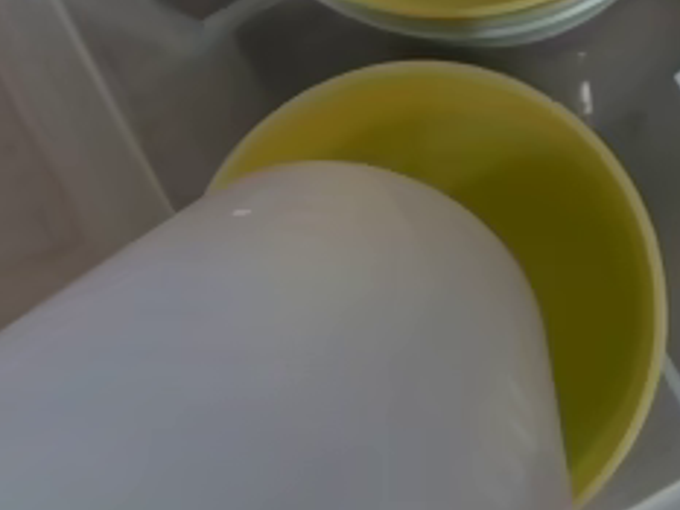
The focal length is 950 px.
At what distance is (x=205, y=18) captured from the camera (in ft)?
0.933

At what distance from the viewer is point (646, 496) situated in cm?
23.7

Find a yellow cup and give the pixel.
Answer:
[599, 257]

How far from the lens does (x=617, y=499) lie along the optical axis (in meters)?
0.239

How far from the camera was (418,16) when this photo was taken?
0.632ft

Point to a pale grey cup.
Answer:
(234, 418)

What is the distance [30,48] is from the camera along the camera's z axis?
18.5cm

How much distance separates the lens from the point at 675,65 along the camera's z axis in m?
0.244

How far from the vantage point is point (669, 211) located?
0.241m
